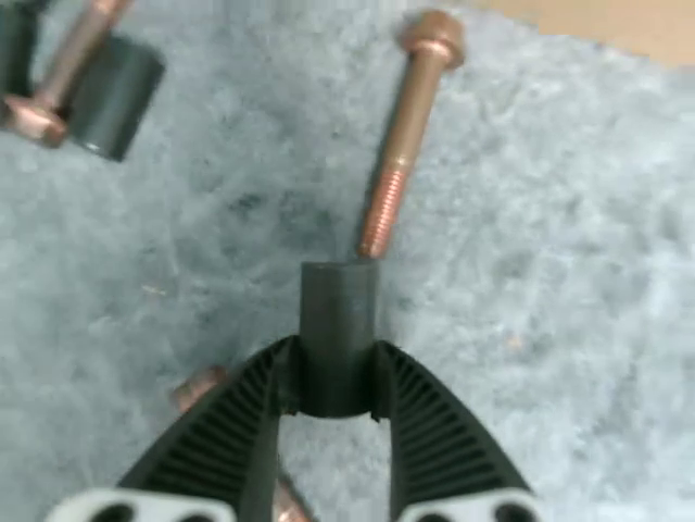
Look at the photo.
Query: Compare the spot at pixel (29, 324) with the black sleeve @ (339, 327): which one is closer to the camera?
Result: the black sleeve @ (339, 327)
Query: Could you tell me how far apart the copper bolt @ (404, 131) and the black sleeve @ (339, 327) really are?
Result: roughly 7 centimetres
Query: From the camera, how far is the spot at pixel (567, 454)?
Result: roughly 14 centimetres
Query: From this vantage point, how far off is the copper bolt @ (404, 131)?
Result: roughly 15 centimetres
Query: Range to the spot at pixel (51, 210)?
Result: roughly 16 centimetres
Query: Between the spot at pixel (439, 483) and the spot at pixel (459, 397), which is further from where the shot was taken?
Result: the spot at pixel (459, 397)
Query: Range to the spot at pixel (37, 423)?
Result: roughly 15 centimetres
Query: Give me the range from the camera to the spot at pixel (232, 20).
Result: roughly 16 centimetres
